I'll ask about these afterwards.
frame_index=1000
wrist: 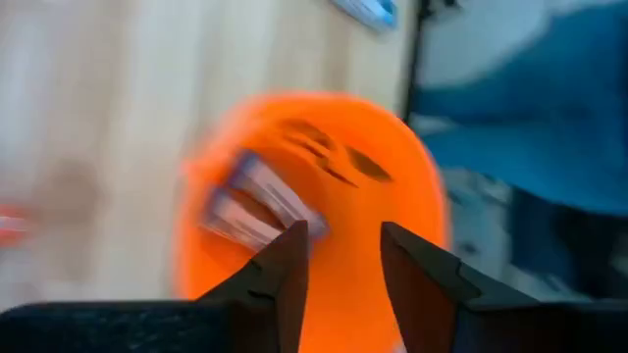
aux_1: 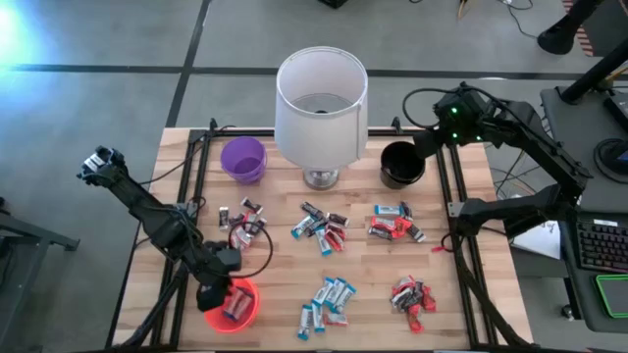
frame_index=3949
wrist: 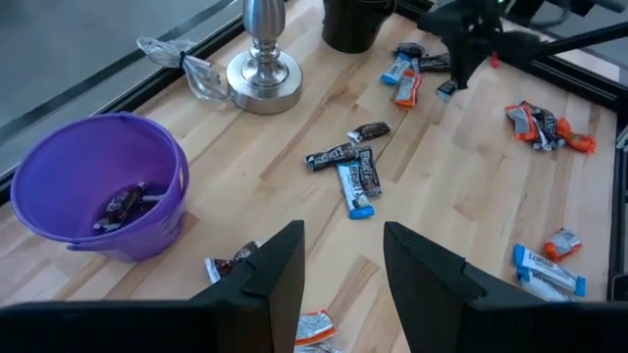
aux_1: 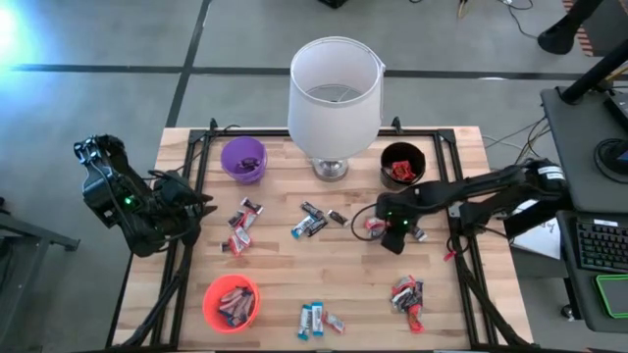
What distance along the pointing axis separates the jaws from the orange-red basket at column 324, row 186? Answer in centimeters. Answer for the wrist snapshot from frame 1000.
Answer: approx. 14.3 centimetres
